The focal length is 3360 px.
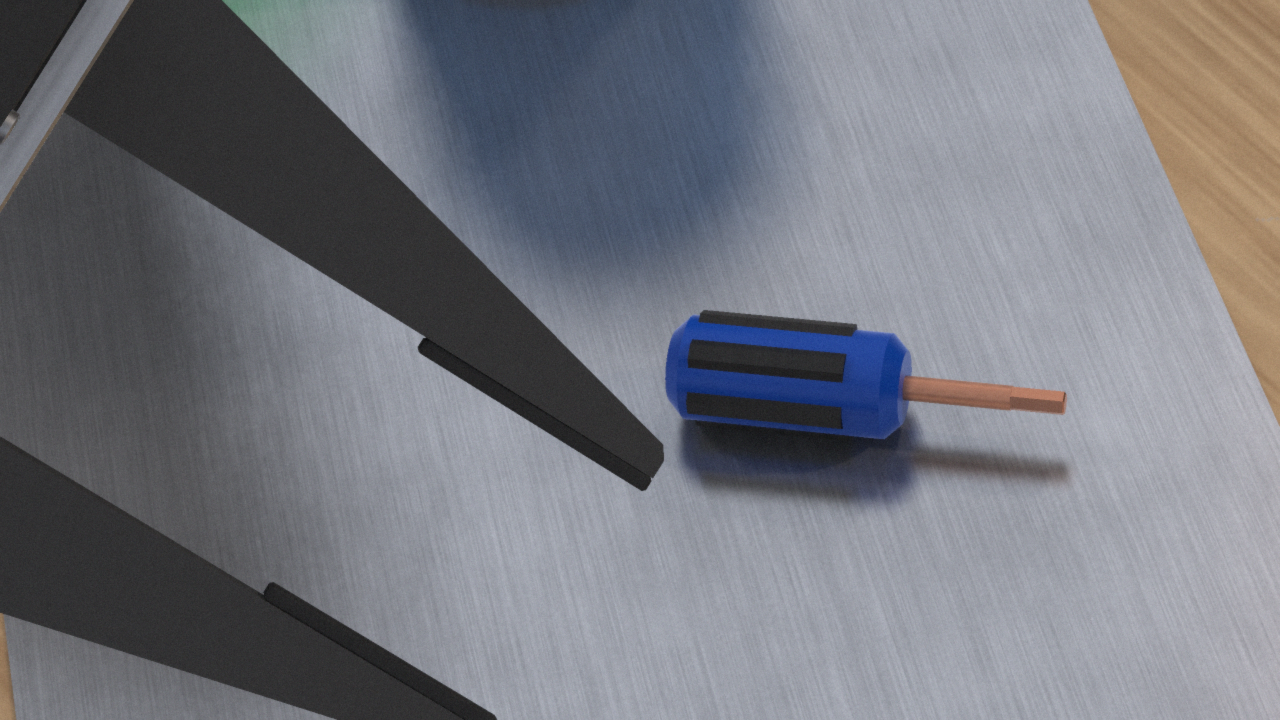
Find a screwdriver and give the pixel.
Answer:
[813,378]

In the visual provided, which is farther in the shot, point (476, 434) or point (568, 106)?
point (568, 106)

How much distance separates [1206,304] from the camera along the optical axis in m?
0.646

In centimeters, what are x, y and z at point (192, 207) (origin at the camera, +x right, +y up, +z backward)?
(-9.3, 3.2, -69.8)

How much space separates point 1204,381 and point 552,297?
13.0cm

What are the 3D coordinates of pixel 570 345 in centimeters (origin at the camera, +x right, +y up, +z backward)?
(-1.4, 0.3, -66.1)

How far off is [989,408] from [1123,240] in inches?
2.19

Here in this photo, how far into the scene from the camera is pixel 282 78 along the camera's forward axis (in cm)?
48.1

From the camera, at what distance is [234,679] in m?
0.489

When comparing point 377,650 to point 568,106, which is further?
point 568,106

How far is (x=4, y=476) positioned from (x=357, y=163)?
6.7 cm

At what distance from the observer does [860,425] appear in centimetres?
62.5

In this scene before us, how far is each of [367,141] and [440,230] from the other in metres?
0.220

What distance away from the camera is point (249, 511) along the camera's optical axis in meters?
0.645

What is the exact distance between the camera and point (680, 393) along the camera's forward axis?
0.631 meters

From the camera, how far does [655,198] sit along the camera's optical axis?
2.239 ft

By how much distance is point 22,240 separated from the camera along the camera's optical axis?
698mm

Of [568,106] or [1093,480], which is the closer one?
[1093,480]
